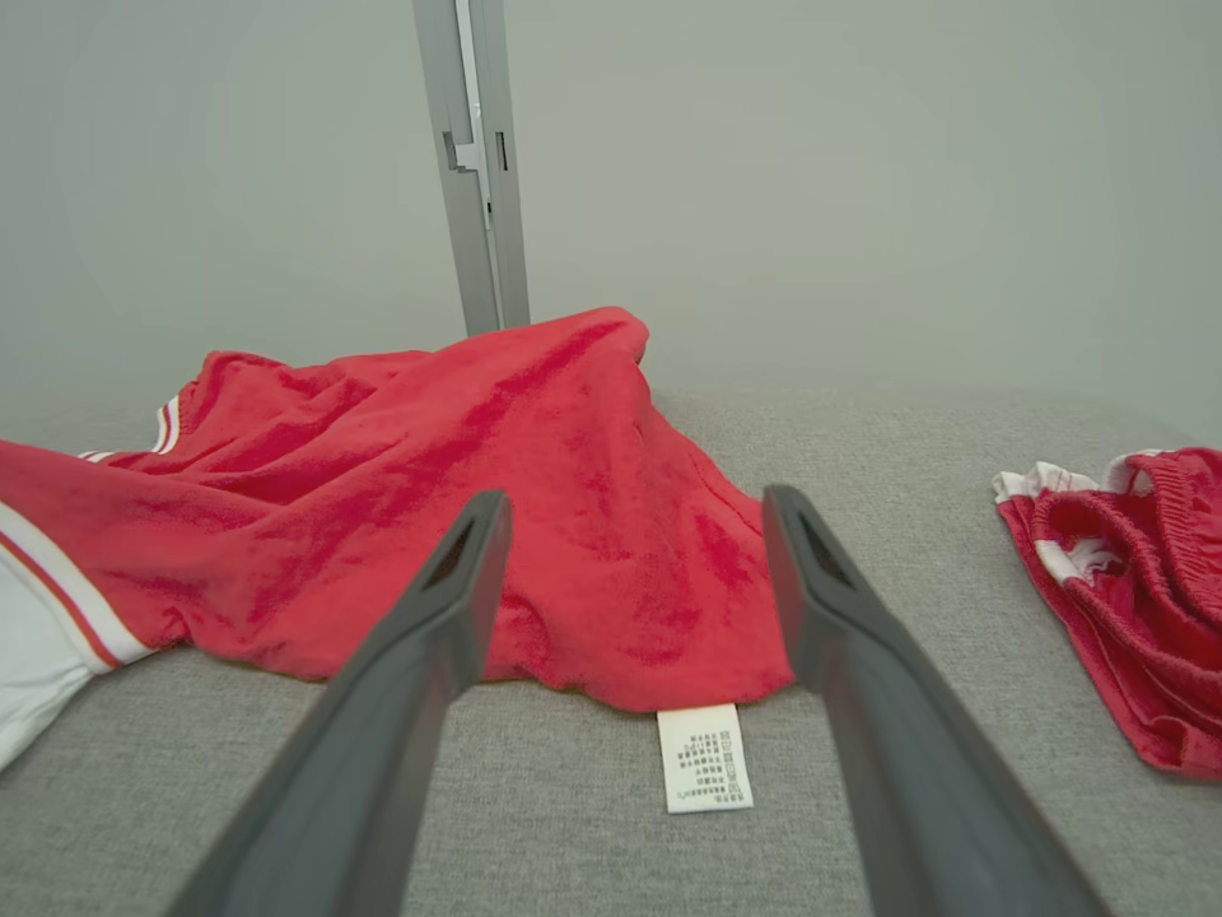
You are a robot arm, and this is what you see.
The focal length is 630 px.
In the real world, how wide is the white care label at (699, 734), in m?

0.025 meters.

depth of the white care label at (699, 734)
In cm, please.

20.1 centimeters.

